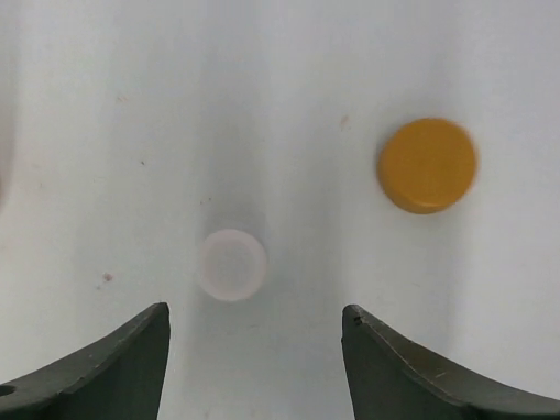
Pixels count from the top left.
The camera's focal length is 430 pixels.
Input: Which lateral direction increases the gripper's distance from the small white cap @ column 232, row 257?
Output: Right.
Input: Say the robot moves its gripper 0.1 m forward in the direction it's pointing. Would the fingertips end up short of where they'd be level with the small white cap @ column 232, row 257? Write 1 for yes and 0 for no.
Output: 0
